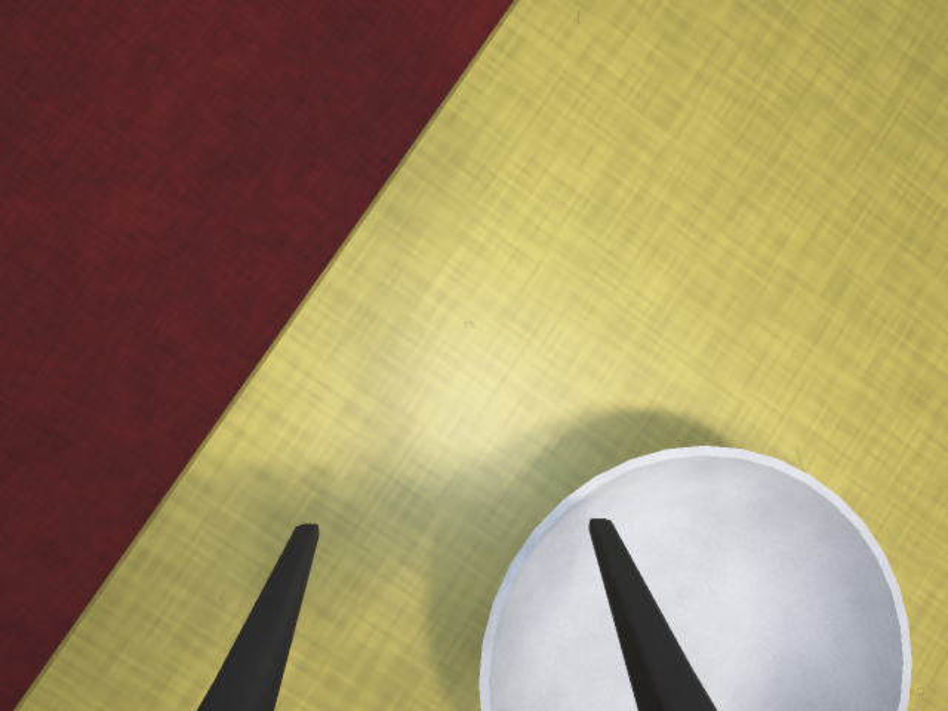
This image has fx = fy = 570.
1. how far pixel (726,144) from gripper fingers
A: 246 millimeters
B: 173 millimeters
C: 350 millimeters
B
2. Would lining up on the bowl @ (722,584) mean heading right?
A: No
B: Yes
B
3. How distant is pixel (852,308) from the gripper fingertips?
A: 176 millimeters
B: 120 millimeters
A
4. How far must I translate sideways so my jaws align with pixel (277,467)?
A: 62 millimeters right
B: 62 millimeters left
B
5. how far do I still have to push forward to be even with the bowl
23 millimeters
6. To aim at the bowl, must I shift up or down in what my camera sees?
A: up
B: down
B
